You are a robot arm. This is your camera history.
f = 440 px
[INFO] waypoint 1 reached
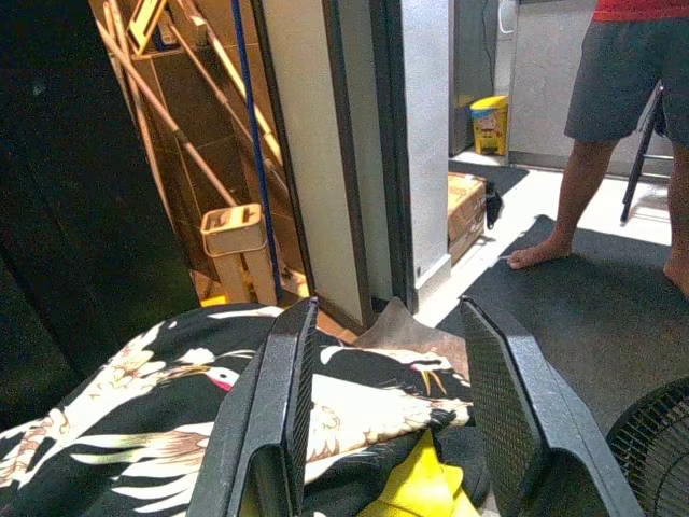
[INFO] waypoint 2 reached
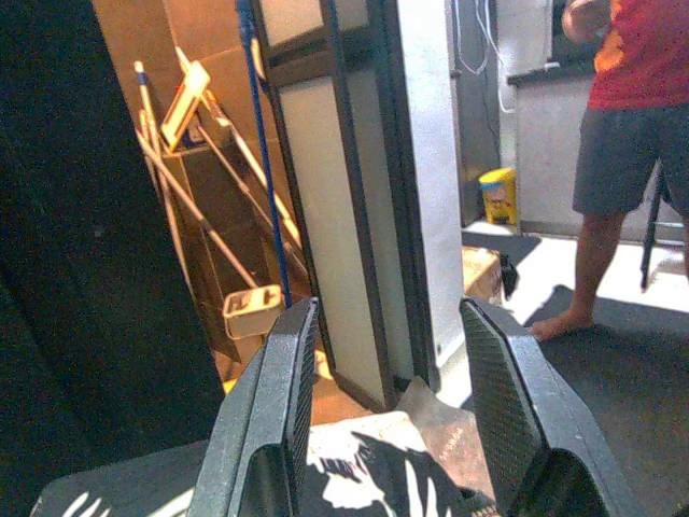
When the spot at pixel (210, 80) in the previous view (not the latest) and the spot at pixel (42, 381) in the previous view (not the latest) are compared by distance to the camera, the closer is the spot at pixel (42, 381) in the previous view (not the latest).
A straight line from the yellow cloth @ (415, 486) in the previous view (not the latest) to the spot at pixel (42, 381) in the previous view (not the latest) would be 318 millimetres long.
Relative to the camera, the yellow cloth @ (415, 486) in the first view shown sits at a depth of 228 millimetres.
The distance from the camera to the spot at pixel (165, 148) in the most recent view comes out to 1284 millimetres.
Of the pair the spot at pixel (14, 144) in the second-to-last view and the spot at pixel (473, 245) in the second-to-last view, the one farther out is the spot at pixel (473, 245) in the second-to-last view.
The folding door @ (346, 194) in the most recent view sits 967 millimetres from the camera.
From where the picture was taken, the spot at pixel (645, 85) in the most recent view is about 1003 millimetres away.
